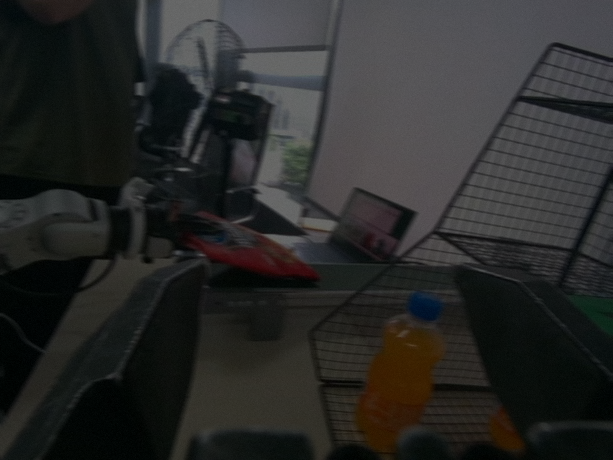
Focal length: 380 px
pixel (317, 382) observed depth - 444 mm
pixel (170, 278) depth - 80 mm
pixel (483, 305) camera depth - 89 mm
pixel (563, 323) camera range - 66 mm
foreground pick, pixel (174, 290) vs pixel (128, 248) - Pixel (174, 290)
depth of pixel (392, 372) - 332 mm
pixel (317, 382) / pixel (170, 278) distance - 404 mm
